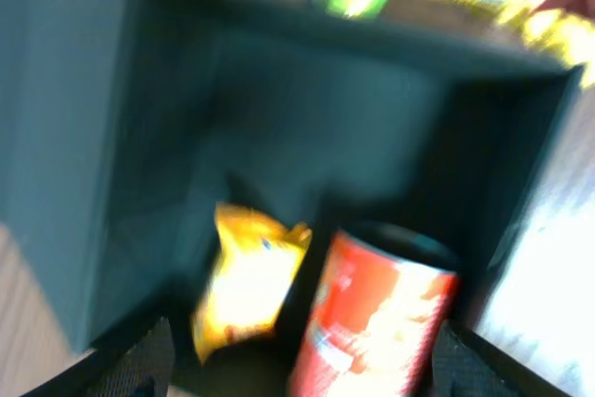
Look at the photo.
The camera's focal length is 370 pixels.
Q1. Distance of the red can at (x=387, y=281) from the gripper fingertips in cm? Roughly is fine. Digits only.
A1. 9

